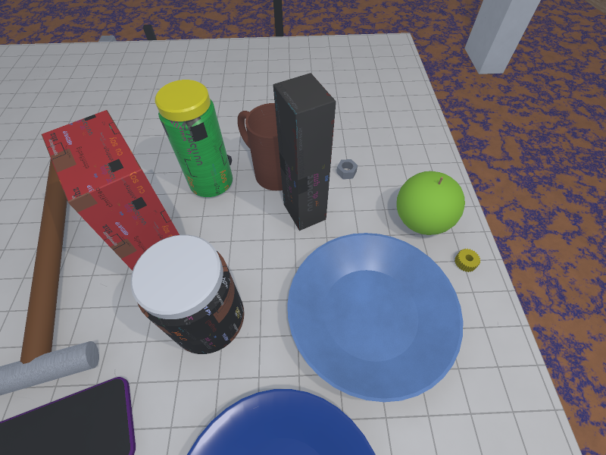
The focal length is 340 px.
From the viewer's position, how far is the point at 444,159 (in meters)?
0.513

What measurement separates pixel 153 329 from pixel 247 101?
1.316 ft

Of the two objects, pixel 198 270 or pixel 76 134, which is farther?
pixel 76 134

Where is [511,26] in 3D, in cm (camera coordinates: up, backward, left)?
(113.0, -193.4, -117.7)

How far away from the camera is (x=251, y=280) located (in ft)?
1.335

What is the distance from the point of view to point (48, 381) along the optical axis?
0.337 m

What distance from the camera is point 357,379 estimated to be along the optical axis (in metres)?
0.331

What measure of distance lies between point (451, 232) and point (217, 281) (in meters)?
0.309

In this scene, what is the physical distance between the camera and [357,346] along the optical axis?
36.0 centimetres

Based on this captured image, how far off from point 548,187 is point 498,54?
0.943 meters

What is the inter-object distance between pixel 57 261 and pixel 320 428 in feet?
1.148

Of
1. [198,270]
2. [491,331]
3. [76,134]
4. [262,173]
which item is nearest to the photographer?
[198,270]

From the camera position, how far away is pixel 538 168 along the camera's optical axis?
5.664ft

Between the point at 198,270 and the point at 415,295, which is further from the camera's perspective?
the point at 415,295

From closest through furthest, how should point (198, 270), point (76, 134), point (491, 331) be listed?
point (198, 270), point (76, 134), point (491, 331)

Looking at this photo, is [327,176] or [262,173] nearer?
[327,176]

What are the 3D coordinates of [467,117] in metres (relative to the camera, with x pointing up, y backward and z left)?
(0.621, -1.945, -0.935)

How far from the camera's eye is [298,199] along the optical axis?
0.389m

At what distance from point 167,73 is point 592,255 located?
5.689 ft

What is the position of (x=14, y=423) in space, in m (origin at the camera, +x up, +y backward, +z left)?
(-0.182, -0.319, 0.268)

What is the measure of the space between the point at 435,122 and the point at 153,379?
1.755 feet

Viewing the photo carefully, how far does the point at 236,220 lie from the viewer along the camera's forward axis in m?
0.455

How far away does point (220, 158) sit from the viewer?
43.2cm
